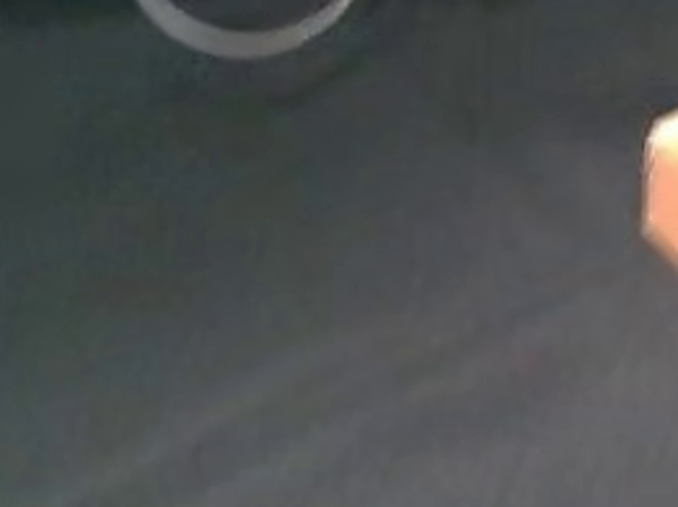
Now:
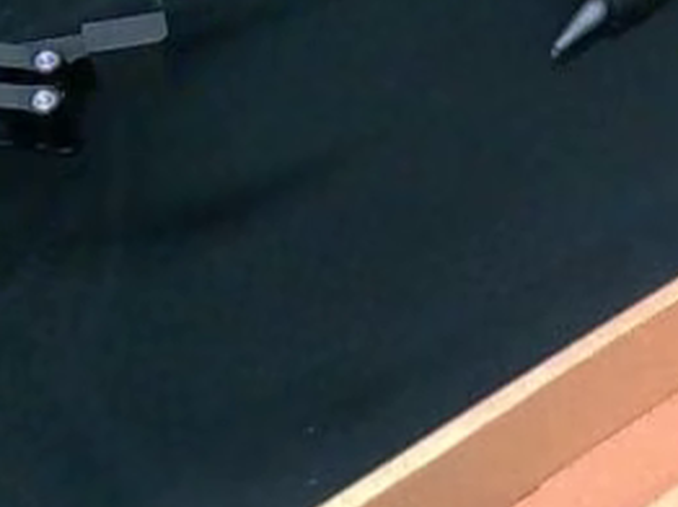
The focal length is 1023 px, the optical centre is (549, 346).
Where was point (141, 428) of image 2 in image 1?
[506, 102]
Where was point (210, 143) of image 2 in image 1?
out of view
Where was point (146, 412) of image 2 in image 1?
[508, 94]
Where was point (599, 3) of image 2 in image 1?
out of view
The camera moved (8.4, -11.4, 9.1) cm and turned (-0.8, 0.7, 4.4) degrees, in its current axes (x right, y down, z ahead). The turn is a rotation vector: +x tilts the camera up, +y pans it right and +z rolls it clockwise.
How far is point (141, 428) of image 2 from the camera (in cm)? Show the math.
Same point in image 1: (506, 102)
Lens distortion: small
With the camera's turn undone = (506, 102) rotated by (0.8, -0.7, -4.4) degrees = (474, 91)
Parallax in y = 91 - 428 = -337 px
Pixels from centre = 91 - 346 = -255 px
Depth = (focal length · move down - pixels from centre · move ahead) / parallax = (1023 · (-11.4) - (-255) · 9.1) / (-337) = (-11662.2 - (-2320.5)) / (-337) = -9341.7 / (-337) = 27.7 cm
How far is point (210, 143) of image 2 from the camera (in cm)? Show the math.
Same point in image 1: out of view, so can't triangulate
Estimated depth ≈ 34.2 cm
